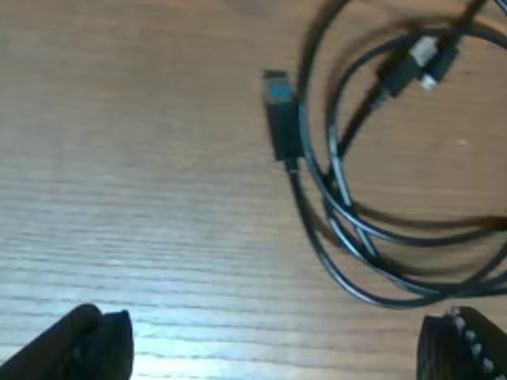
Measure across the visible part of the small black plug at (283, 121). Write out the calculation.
Physical size ≈ 4.4 cm
Opposite edges: (275, 71), (290, 160)
Size in pixels = √((290 - 275)² + (160 - 71)²) = 90 px
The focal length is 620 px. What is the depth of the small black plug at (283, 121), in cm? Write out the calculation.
Distance from the camera = focal length · physical size / size in pixels = 620 · 4.4 / 90 = 30.3 cm
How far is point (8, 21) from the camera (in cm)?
26.5
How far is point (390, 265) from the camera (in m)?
0.321
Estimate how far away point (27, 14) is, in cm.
26.7
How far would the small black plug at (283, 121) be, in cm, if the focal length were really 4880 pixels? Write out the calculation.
Distance from the camera = focal length · physical size / size in pixels = 4880 · 4.4 / 90 = 238.6 cm
